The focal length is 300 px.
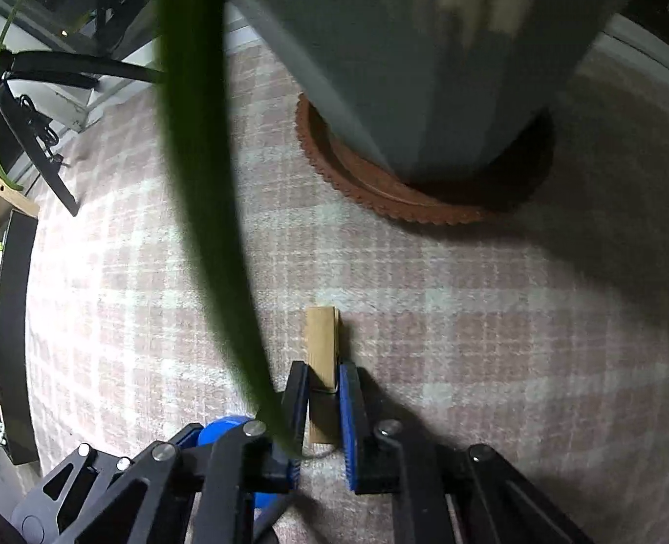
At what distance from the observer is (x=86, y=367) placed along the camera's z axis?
219mm

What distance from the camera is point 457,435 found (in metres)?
0.13

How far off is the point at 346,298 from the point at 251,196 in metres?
0.10

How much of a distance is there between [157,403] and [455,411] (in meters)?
0.21

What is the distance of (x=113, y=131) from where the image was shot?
269 millimetres

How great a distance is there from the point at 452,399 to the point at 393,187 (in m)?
0.11

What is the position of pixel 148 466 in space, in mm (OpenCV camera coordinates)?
(-48, 49, 55)

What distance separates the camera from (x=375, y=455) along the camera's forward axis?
0.07 m

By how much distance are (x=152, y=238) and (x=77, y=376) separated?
0.19 metres

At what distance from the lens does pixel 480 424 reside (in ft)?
0.41

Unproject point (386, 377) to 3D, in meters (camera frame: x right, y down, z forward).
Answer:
(0.026, 0.052, 0.144)

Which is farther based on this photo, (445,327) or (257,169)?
(257,169)

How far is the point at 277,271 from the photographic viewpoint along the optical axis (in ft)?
0.57

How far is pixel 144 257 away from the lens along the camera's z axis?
21.6cm

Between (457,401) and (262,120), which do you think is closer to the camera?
(457,401)

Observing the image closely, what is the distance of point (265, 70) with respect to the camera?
0.724 feet

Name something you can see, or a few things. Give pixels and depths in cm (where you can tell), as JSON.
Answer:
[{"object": "wooden clothespin", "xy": [323, 343], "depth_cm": 13.4}, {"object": "long green leaf", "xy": [207, 186]}]

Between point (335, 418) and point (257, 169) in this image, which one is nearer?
point (335, 418)
